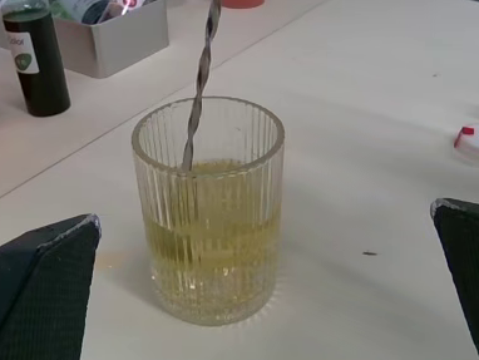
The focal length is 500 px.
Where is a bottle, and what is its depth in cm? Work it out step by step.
Pixel: (25, 11)
Edges: (5, 28), (51, 16)
Size in the image = √((51 - 5)² + (28 - 16)²) = 48 px
True size ≈ 3.7 cm
Depth = focal length × true size / size in the image = 500 × 3.7 / 48 = 38.5 cm
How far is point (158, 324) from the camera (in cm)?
25.0
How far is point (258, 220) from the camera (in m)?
0.22
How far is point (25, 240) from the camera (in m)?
0.08
